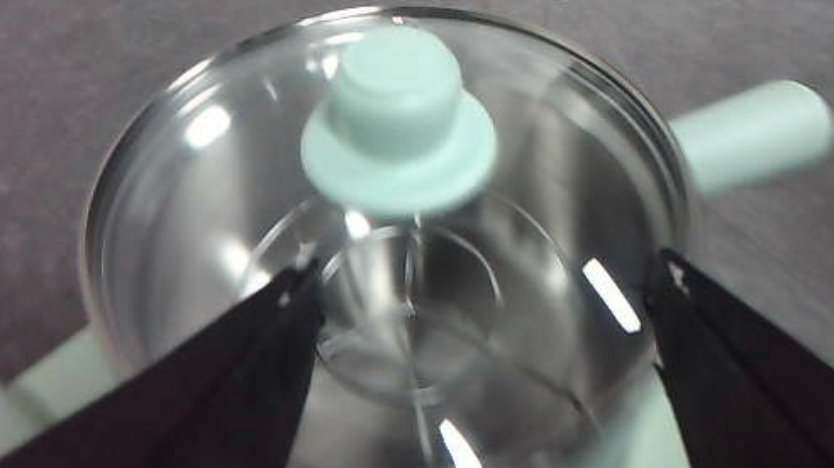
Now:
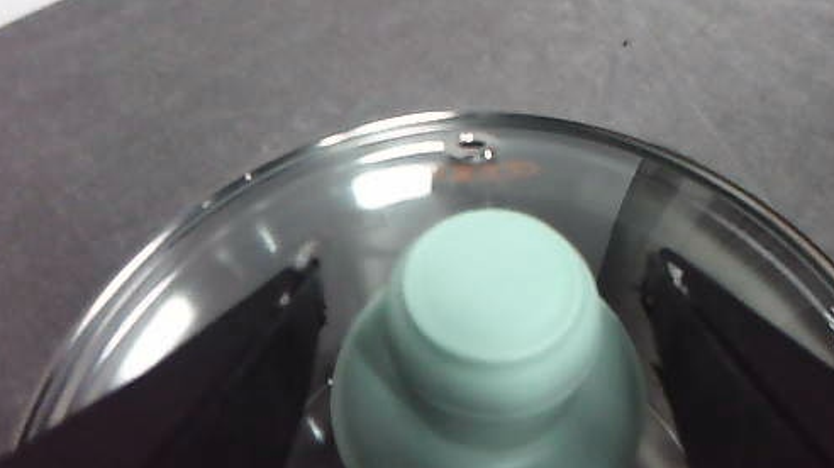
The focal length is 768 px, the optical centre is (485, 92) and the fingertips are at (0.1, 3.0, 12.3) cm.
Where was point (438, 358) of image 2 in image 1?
[362, 95]
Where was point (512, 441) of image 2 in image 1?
[409, 152]
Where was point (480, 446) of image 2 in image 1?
[390, 159]
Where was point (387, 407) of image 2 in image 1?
[337, 147]
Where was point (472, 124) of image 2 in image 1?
[403, 13]
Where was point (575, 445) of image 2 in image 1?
[450, 163]
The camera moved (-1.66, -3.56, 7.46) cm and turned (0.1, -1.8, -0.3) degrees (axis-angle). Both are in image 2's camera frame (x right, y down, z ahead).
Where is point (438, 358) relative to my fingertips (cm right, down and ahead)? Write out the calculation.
Same point in image 1: (362, 95)
Lens distortion: small
With the camera's turn undone = (362, 95) rotated by (-0.1, 1.8, 0.3) degrees = (387, 96)
Parallax in y = 96 - 358 = -262 px
Pixels from centre = 96 - 92 = 4 px
Depth = (focal length × move down - pixels from centre × move ahead) / parallax = (768 × (-3.56) - 4 × 7.46) / (-262) = (-2734.08 - 29.84) / (-262) = -2763.92 / (-262) = 10.5 cm
Right of the camera = (x - centre x) × depth / focal length = (438 - 485) × 10.5 / 768 = -0.6 cm
Down from the camera = (y - centre y) × depth / focal length = (358 - 92) × 10.5 / 768 = 3.6 cm
Offset = (right, down, depth) - fingertips = (-0.6, 3.6, 10.5) - (0.1, 3.0, 12.3) = (-0.7, 0.6, -1.8) cm
Is that point where the fingertips would close? yes
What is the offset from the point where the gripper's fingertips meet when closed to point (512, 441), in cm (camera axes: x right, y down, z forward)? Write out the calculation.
Same point in image 1: (409, 152)
Lens distortion: small
With the camera's turn undone = (409, 152) rotated by (-0.1, 1.8, 0.3) degrees = (433, 153)
Parallax in y = 153 - 441 = -288 px
Pixels from centre = 153 - 92 = 61 px
Depth = (focal length × move down - pixels from centre × move ahead) / parallax = (768 × (-3.56) - 61 × 7.46) / (-288) = (-2734.08 - 455.06) / (-288) = -3189.14 / (-288) = 11.1 cm
Right of the camera = (x - centre x) × depth / focal length = (512 - 485) × 11.1 / 768 = 0.4 cm
Down from the camera = (y - centre y) × depth / focal length = (441 - 92) × 11.1 / 768 = 5.0 cm
Offset = (right, down, depth) - fingertips = (0.4, 5.0, 11.1) - (0.1, 3.0, 12.3) = (0.3, 2.0, -1.2) cm
Is that point where the fingertips would close? maybe
